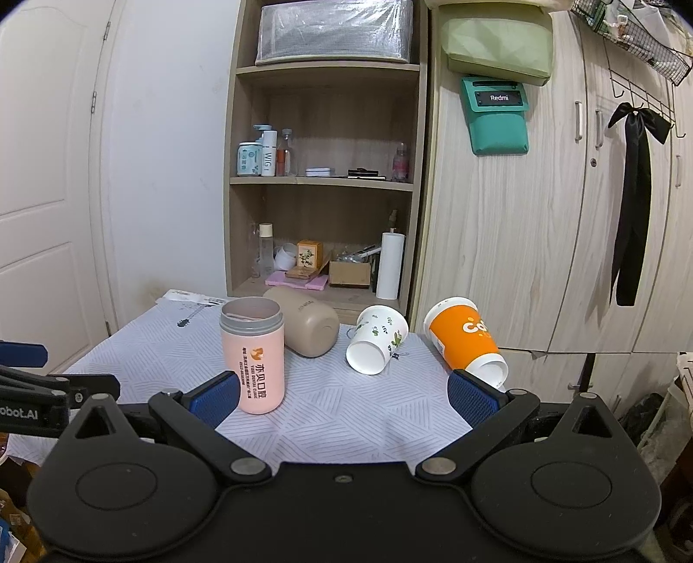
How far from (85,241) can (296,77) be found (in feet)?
3.649

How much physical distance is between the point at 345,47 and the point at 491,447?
0.809 metres

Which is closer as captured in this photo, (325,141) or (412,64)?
(412,64)

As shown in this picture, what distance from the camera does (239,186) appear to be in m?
0.808

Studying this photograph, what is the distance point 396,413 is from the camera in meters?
0.337

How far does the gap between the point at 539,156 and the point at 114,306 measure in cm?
174.9

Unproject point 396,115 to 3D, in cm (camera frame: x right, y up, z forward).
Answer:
(16.3, 57.5, 87.1)

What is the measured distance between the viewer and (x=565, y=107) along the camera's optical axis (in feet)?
1.676

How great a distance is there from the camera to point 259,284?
0.922 meters

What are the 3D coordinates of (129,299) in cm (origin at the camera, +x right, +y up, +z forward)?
(-104.6, 0.9, 132.0)

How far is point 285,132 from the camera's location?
0.890m

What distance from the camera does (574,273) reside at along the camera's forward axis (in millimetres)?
649

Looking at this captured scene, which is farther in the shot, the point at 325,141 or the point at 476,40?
the point at 325,141

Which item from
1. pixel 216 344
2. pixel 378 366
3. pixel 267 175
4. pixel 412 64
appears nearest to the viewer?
pixel 378 366

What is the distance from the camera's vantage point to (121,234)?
1.197 metres

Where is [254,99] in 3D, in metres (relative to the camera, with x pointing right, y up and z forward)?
(-0.260, 0.580, 0.772)

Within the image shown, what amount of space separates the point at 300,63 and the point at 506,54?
0.467m

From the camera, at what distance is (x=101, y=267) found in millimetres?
1175

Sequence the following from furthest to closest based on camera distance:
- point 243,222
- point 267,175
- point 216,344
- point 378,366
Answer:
point 243,222 > point 267,175 > point 216,344 > point 378,366

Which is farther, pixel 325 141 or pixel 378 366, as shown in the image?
pixel 325 141

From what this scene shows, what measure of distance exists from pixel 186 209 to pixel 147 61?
739 millimetres

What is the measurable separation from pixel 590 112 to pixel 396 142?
590 millimetres

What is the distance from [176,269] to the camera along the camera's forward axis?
48.90 inches
